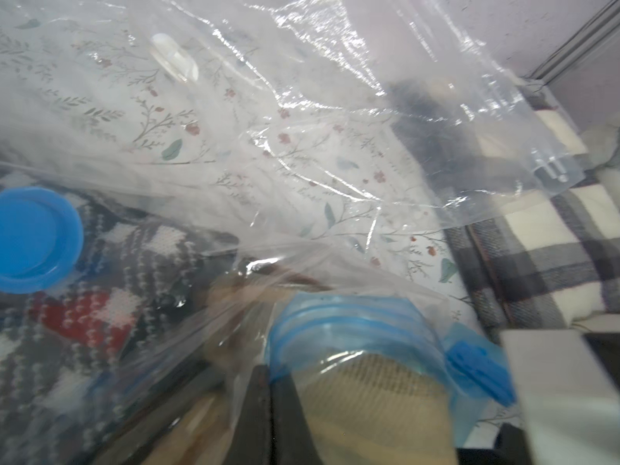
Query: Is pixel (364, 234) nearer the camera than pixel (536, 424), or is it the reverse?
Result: pixel (536, 424)
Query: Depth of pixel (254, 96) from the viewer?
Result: 12.1 in
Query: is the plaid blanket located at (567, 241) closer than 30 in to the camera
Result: yes
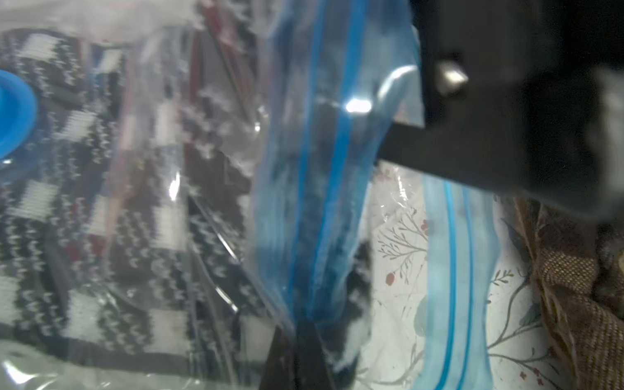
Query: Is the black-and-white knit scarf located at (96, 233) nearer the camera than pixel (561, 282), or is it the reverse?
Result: the black-and-white knit scarf located at (96, 233)
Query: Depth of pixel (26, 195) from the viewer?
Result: 6.1 in
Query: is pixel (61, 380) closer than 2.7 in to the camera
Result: no
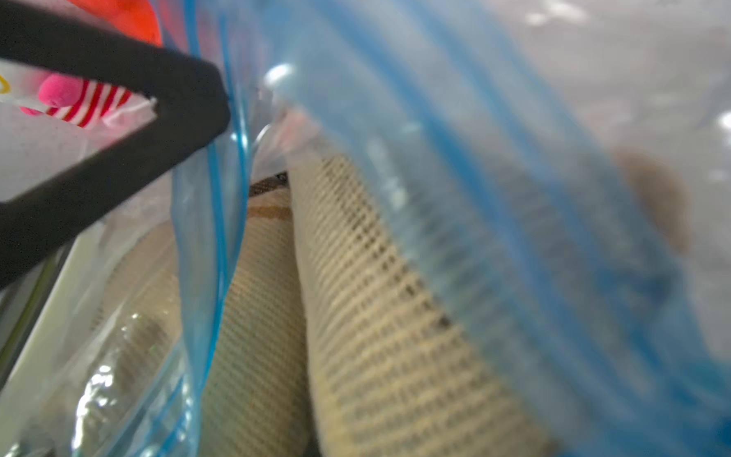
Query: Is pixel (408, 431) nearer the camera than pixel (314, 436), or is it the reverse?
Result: pixel (408, 431)
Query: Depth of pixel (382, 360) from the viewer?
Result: 3.2 in
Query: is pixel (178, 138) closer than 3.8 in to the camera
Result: yes
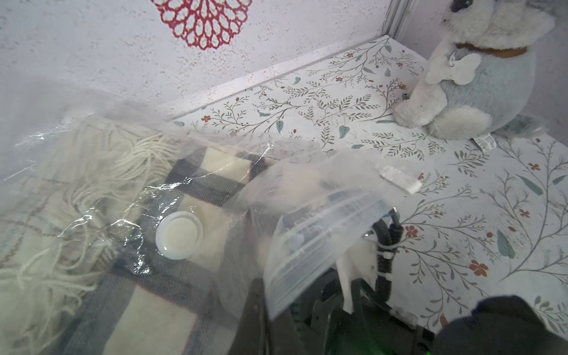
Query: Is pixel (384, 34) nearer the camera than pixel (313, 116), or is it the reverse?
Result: pixel (313, 116)
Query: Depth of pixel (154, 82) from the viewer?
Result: 15.2 in
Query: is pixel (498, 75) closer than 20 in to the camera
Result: yes
